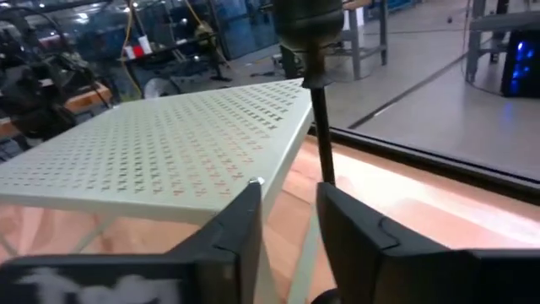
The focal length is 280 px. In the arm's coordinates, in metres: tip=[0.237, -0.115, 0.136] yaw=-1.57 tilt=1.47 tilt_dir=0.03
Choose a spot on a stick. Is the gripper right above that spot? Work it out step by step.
Stick: at (321, 127)
Going straight down, the gripper lands at: (304, 229)
Offset right in the image ≈ 0.016 m
Offset up in the image ≈ 0.017 m
Image right, in the arm's axes = (cos(yaw), sin(yaw)) = (cos(-1.57), sin(-1.57)) = (0.001, -1.000)
Image up, in the arm's axes = (-sin(yaw), cos(yaw)) = (1.000, 0.001)
Move = offset right × image right + offset up × image up = 0.016 × (0.001, -1.000) + 0.017 × (1.000, 0.001) = (0.017, -0.016) m
Target = tip + move = (0.237, -0.115) + (0.017, -0.016) = (0.254, -0.131) m
Length of the move = √(0.017² + (-0.016)²) = 0.023 m
Lined up (within 0.02 m)? 0.023 ≥ 0.02, so no
